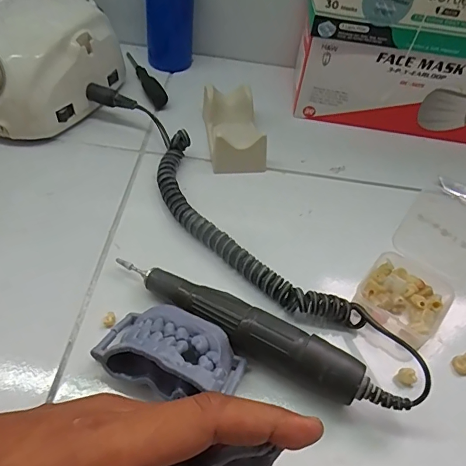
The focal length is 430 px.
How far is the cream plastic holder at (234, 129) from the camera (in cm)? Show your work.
Edge pixels: (239, 85), (239, 173)
Actual size ≈ 8.0 cm
Size in the image = 173 − 85 = 88 px
Depth = focal length × actual size ÷ size in the image = 430 × 8.0 ÷ 88 = 39.1 cm
